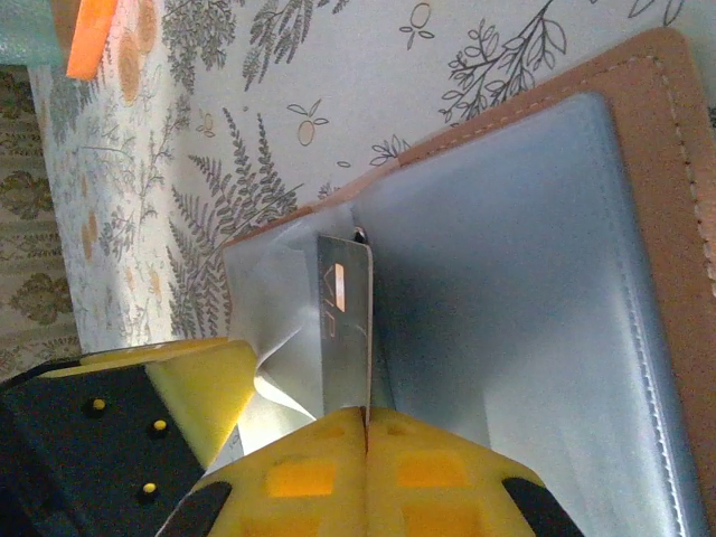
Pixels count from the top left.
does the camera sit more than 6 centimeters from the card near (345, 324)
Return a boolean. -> true
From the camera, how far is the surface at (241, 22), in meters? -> Around 0.161 meters.
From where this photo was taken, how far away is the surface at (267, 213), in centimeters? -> 16.4 centimeters.
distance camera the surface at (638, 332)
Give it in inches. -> Estimated at 2.9 inches.
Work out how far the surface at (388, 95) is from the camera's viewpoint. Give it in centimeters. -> Close to 11.3 centimeters.
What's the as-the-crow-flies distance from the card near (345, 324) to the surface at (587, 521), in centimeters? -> I get 6.7 centimeters.
